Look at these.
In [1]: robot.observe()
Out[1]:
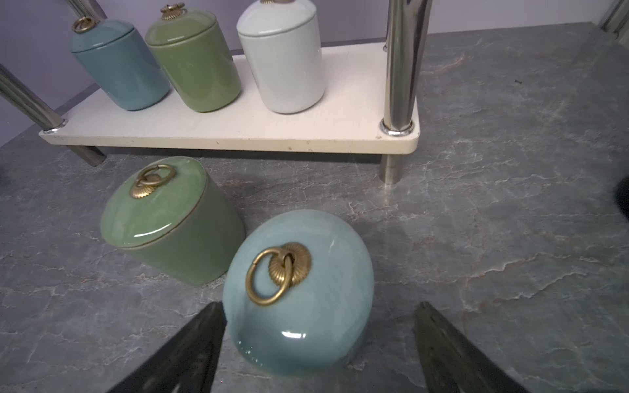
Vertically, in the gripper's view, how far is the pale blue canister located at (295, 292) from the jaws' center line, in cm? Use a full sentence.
In the gripper's own frame, the pale blue canister located at (295, 292)'s up/down displacement from the approach line is 0.5 cm up.

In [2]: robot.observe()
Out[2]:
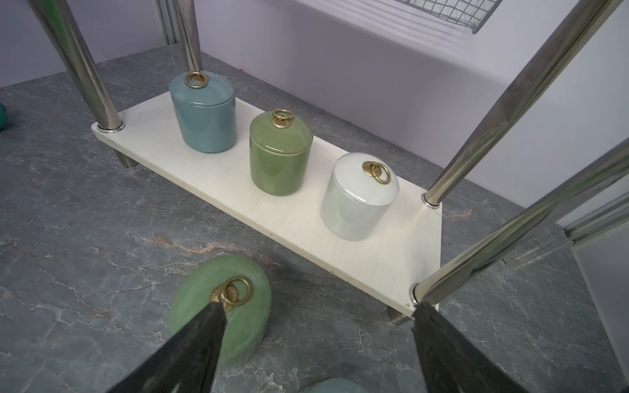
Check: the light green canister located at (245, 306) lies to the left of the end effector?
yes

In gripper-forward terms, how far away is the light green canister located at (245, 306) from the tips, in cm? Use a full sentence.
In the pointing direction, the distance still to close between the jaws and the light green canister located at (245, 306) is 6.2 cm.

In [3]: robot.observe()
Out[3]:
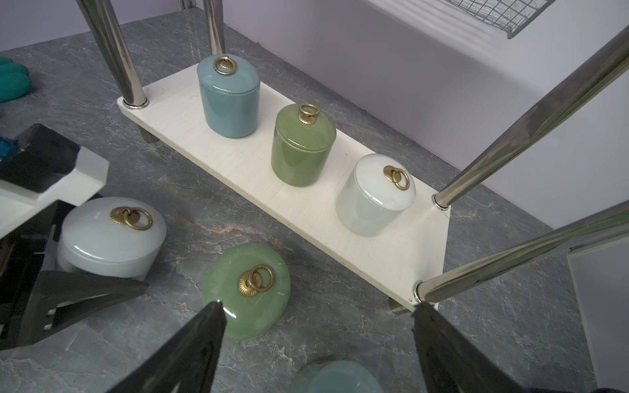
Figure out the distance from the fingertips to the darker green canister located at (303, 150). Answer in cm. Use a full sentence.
From the fingertips, the distance to the darker green canister located at (303, 150) comes to 18.2 cm.

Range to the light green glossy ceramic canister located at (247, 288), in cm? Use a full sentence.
From where the picture was taken, the light green glossy ceramic canister located at (247, 288) is about 19.9 cm away.

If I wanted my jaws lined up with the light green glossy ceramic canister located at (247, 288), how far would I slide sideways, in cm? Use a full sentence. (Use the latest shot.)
To line the gripper up with the light green glossy ceramic canister located at (247, 288), it needs to move 6.4 cm left.

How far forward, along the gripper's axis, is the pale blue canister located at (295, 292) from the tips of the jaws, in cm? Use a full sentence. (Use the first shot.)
Counting only the direction the gripper points, the pale blue canister located at (295, 292) is ahead of the jaw tips by 0.8 cm.

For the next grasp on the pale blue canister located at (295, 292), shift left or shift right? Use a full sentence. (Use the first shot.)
Measured against the claw, the pale blue canister located at (295, 292) lies left.

